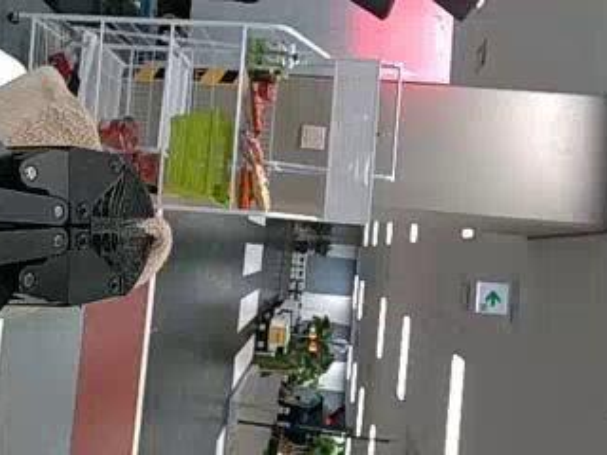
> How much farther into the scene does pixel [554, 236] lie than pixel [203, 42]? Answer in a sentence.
The depth offset of pixel [554, 236] relative to pixel [203, 42] is 0.76 metres.
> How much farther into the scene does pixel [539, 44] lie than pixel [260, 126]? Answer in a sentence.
The depth offset of pixel [539, 44] relative to pixel [260, 126] is 1.40 metres.
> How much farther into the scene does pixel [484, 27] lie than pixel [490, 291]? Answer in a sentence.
The depth offset of pixel [484, 27] relative to pixel [490, 291] is 1.14 metres.
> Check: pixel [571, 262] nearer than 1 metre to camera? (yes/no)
no
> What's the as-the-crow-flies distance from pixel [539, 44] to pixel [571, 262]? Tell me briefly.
The straight-line distance between pixel [539, 44] and pixel [571, 262] is 1.66 metres.
